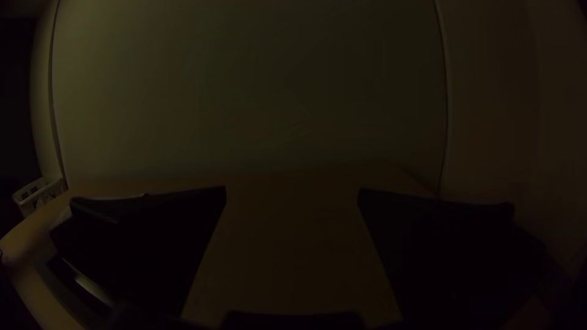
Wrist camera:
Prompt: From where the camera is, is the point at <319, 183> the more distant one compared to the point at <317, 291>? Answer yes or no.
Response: yes

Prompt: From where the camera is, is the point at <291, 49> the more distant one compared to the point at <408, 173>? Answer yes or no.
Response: no

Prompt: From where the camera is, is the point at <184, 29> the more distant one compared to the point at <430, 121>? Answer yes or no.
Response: no

